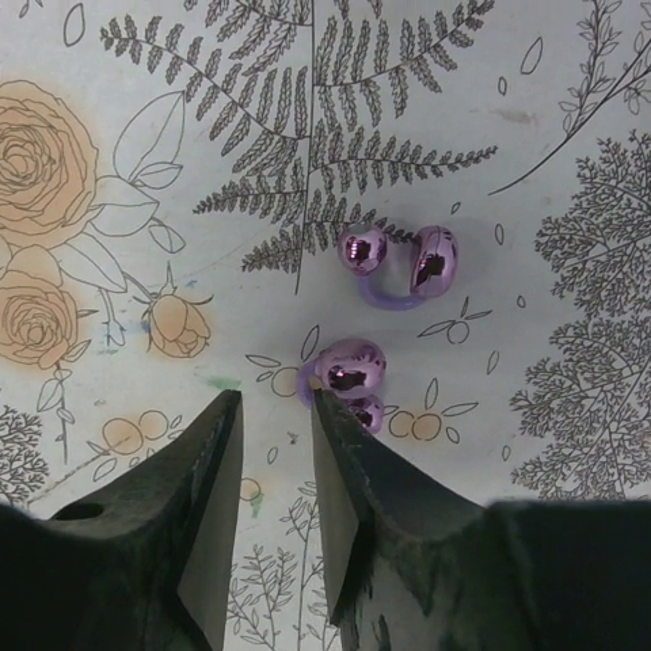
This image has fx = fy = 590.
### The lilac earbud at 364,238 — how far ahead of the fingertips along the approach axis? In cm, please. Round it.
3

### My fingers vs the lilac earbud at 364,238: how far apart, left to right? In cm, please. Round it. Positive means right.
2

